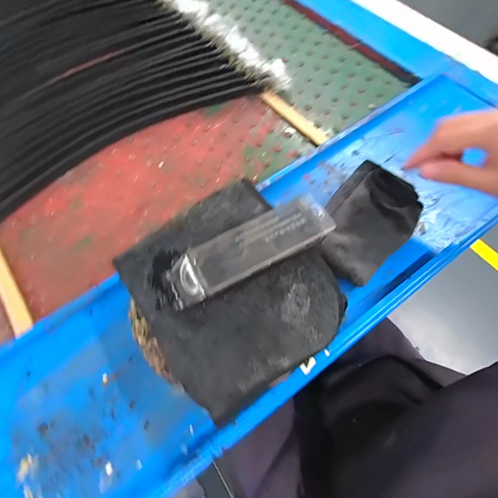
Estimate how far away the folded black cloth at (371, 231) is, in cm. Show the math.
Endpoints: (411, 184), (331, 268)
True size ≈ 12.7 cm
Size in pixels = sqrt((411 - 331)^2 + (268 - 184)^2) = 116 px
Focal length ≈ 300 px
Depth = focal length * true size / size in pixels = 300 * 12.7 / 116 = 32.8 cm
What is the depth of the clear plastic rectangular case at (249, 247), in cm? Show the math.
Endpoints: (170, 289), (326, 211)
True size ≈ 15.2 cm
Size in pixels = sqrt((326 - 170)^2 + (289 - 211)^2) = 174 px
Depth = focal length * true size / size in pixels = 300 * 15.2 / 174 = 26.2 cm
